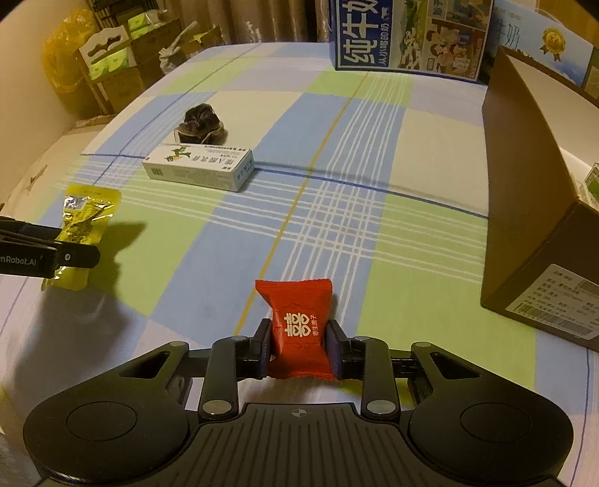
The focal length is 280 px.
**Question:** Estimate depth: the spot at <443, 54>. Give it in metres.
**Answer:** 0.340 m, roughly.

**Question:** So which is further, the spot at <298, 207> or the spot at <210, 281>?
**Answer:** Farther: the spot at <298, 207>

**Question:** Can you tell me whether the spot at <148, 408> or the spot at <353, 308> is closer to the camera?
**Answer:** The spot at <148, 408> is closer.

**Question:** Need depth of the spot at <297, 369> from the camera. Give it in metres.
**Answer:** Approximately 0.124 m.

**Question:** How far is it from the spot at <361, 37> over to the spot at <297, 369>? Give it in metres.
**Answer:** Roughly 0.469 m in a straight line.

